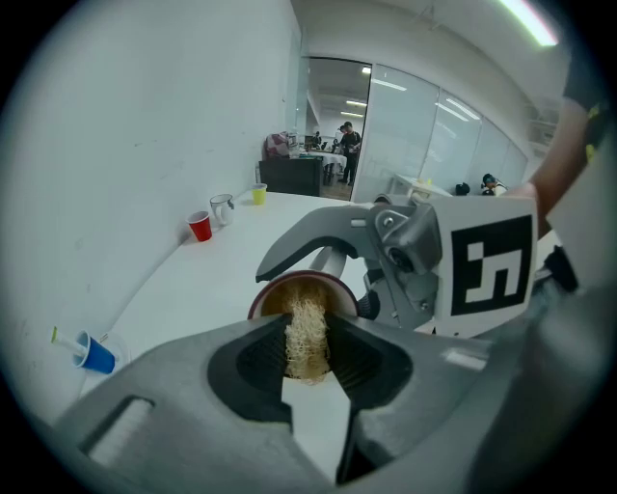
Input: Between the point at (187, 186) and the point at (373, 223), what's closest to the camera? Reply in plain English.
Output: Closer: the point at (373, 223)
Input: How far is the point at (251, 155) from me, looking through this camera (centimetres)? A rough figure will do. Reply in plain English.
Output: Somewhere near 74 centimetres.
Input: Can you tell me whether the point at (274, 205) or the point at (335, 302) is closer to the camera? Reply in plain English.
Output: The point at (335, 302) is nearer the lens.
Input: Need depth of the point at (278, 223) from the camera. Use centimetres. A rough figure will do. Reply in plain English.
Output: Close to 52 centimetres.
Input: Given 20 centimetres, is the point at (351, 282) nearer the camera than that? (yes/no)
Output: No
